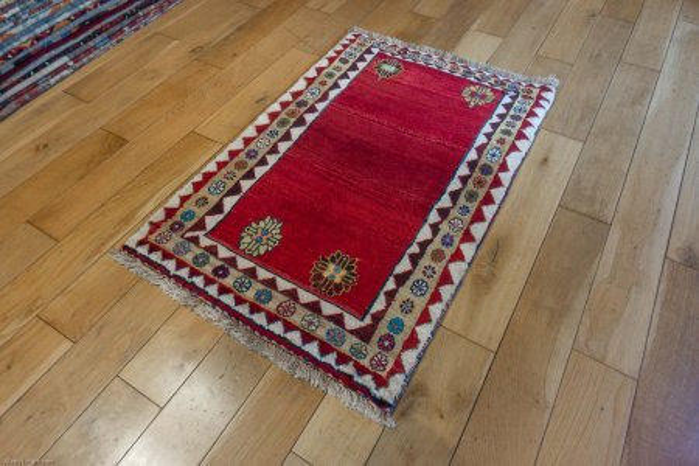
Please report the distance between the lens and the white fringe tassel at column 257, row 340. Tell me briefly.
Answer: 1.39 m from the camera.
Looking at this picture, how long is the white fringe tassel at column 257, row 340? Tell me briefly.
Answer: My estimate is 0.76 m.
